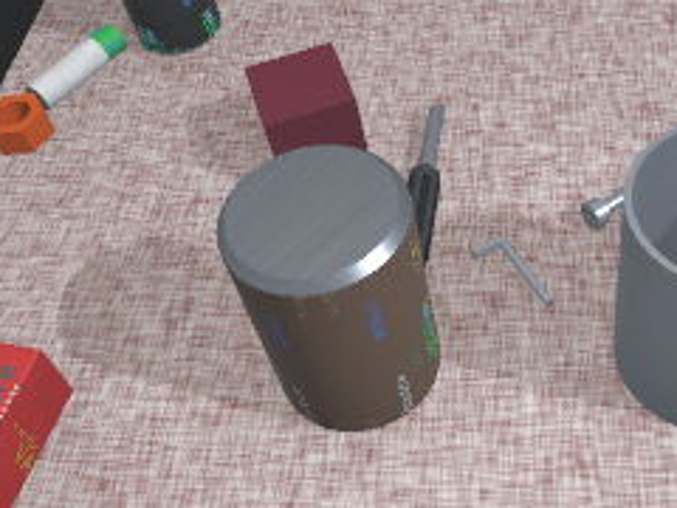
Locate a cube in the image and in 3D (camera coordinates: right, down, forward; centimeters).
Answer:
(306, 100), at (-1.5, -7.8, 48.8)

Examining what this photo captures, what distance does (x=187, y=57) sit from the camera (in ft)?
1.990

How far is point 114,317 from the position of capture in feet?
1.596

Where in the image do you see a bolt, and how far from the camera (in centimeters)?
[602, 210], 45.2 centimeters

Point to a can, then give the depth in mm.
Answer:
[334, 283], 335 mm

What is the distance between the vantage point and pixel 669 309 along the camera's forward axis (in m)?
0.334

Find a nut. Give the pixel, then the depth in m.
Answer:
(12, 117), 0.588 m

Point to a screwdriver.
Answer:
(427, 179)

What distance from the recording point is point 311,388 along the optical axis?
1.281ft

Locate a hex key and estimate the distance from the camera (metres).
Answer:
(520, 266), 0.452 metres
